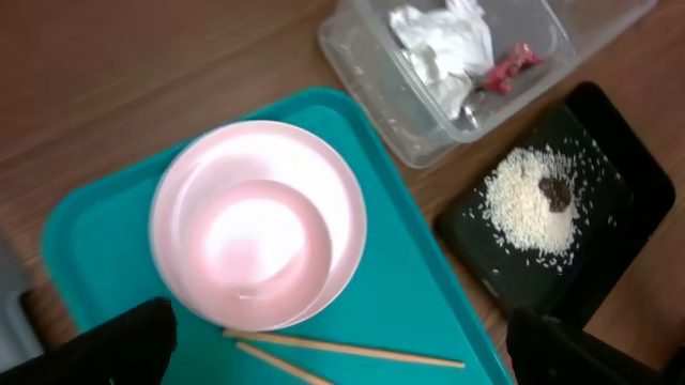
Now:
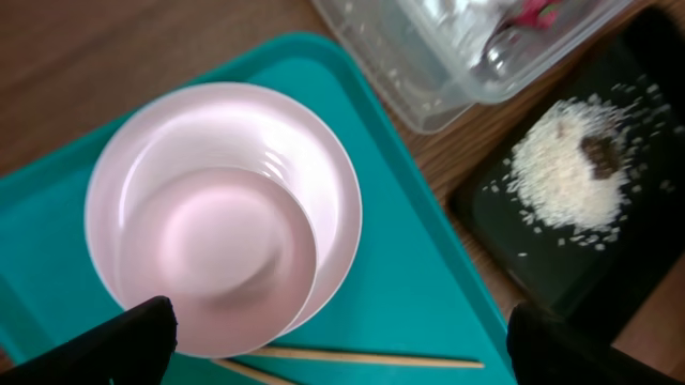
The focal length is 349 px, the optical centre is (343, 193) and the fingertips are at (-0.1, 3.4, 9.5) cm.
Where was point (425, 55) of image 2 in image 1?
[416, 108]
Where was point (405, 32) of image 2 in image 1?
[401, 91]
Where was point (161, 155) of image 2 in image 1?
[211, 173]
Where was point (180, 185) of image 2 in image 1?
[225, 196]
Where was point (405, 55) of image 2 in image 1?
[400, 107]
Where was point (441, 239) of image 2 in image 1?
[429, 254]
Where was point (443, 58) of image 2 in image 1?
[430, 110]
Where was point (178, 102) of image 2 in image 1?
[229, 133]
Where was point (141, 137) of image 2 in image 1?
[198, 158]
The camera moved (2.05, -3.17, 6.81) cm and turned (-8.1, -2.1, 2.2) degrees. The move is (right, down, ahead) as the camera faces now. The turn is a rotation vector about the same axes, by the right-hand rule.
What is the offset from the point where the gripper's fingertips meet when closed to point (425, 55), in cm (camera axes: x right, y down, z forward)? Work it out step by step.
Match in image 1: (416, 108)
Lens distortion: small
Corrected for the turn = (416, 108) rotated by (8.1, 2.1, -2.2) degrees = (429, 49)
Disparity in y = 49 - 55 = -6 px, too small to triangulate
Estimated depth ≈ 29.0 cm
Right of the camera = (x - centre x) * depth / focal length = (425 - 343) * 29.0 / 349 = 6.8 cm
Down from the camera = (y - centre y) * depth / focal length = (55 - 193) * 29.0 / 349 = -11.5 cm
From the fingertips = (right, down, depth) - fingertips = (6.8, -11.5, 29.0) - (-0.1, 3.4, 9.5) = (6.9, -14.9, 19.5) cm
Is that point where the fingertips would close? no
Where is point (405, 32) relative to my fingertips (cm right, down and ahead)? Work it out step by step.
Match in image 1: (401, 91)
Lens distortion: small
Corrected for the turn = (401, 91) rotated by (8.1, 2.1, -2.2) degrees = (413, 31)
Disparity in x = 413 - 405 = 8 px, too small to triangulate
Estimated depth ≈ 28.8 cm
Right of the camera = (x - centre x) * depth / focal length = (405 - 343) * 28.8 / 349 = 5.1 cm
Down from the camera = (y - centre y) * depth / focal length = (32 - 193) * 28.8 / 349 = -13.3 cm
From the fingertips = (right, down, depth) - fingertips = (5.1, -13.3, 28.8) - (-0.1, 3.4, 9.5) = (5.2, -16.7, 19.3) cm
Is that point where the fingertips would close? no
